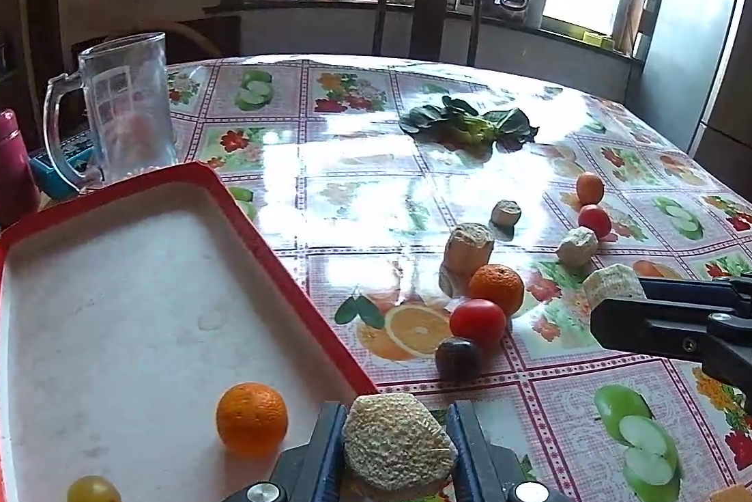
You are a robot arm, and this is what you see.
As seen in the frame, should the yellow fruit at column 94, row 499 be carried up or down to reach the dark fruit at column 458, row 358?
up
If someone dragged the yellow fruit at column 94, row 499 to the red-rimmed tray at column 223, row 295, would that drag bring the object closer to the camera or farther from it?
farther
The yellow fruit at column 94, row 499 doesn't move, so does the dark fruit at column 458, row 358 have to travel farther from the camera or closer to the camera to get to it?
closer
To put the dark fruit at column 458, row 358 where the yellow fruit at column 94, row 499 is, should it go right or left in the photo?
left
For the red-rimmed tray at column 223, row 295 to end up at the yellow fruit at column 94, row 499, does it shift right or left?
left
